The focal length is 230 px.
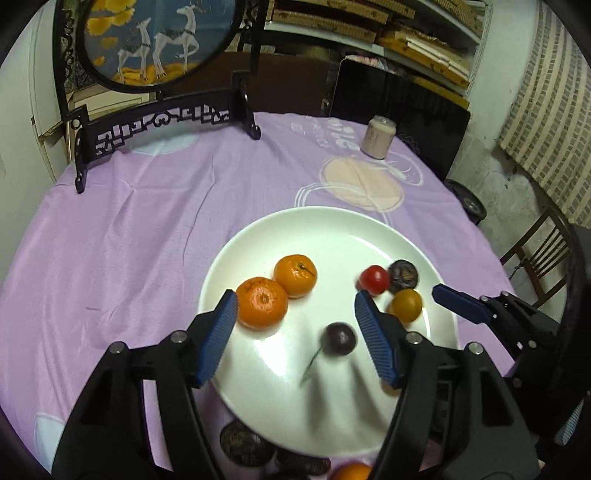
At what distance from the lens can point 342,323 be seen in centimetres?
18.1

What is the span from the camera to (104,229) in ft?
0.72

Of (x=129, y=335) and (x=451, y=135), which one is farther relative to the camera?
(x=451, y=135)

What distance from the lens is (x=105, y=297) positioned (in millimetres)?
166

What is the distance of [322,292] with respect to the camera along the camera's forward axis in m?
0.22

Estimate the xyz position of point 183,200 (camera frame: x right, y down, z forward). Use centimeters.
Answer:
(-15.3, -4.6, 28.1)

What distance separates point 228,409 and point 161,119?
47.6cm

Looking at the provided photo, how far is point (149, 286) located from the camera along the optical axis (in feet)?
0.62

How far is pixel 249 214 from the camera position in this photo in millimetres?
287

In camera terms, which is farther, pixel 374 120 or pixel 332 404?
pixel 374 120

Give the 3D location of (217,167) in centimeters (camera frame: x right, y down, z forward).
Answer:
(-12.8, -11.1, 34.5)

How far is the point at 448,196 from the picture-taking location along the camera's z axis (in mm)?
419

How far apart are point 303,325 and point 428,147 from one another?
144.1 cm

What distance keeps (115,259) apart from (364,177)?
41.2 cm

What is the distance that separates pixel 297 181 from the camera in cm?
35.7

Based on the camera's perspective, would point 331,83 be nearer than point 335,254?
No

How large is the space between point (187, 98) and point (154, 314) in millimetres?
391

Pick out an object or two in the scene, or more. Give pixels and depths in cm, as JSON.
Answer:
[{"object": "dark plum", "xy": [339, 339], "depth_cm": 17.0}]
